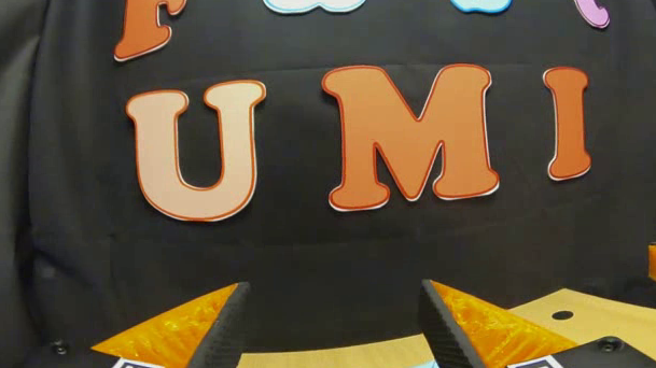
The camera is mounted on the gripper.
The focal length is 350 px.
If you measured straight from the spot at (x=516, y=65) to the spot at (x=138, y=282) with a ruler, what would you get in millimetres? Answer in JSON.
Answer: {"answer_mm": 1107}
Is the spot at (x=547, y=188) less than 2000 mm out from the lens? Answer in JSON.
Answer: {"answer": true}
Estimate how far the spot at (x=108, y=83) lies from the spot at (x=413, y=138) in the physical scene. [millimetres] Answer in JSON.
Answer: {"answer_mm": 774}
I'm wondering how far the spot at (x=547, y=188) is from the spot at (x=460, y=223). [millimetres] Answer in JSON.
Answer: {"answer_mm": 258}
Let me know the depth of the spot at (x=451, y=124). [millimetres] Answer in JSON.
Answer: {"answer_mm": 718}
